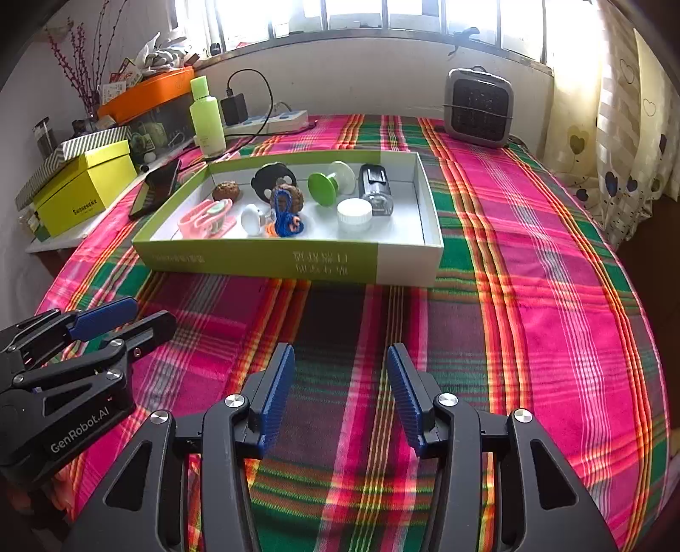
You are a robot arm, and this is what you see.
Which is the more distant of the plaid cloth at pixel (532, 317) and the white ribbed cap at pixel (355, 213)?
the white ribbed cap
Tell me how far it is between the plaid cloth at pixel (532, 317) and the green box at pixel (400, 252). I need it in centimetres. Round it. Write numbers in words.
ten centimetres
